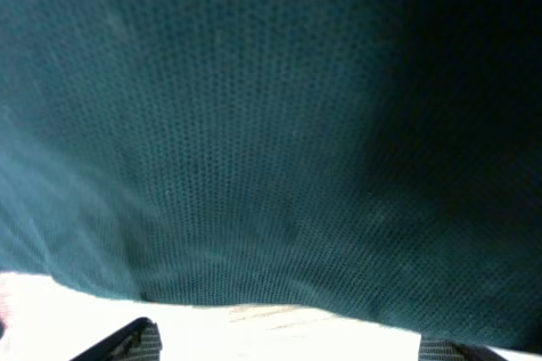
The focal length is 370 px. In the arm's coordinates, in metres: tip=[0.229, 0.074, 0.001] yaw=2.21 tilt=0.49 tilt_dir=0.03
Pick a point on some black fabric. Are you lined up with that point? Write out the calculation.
Black fabric: at (304, 148)
Going straight down, the gripper lands at: (300, 302)
Error right in the picture: about -0.004 m
Error up in the picture: about 0.044 m
Picture right, in the arm's axes = (cos(yaw), sin(yaw)) = (cos(2.21), sin(2.21)) = (-0.597, 0.803)
Picture up, in the arm's axes = (-sin(yaw), cos(yaw)) = (-0.803, -0.597)
Move = error right * picture right + error up * picture up = -0.004 * (-0.597, 0.803) + 0.044 * (-0.803, -0.597) = (-0.033, -0.029) m
Target = tip + move = (0.229, 0.074) + (-0.033, -0.029) = (0.196, 0.045) m
Distance to move = sqrt((-0.033)^2 + (-0.029)^2) = 0.044 m
Lined up (within 0.02 m)? 0.044 >= 0.02, so no
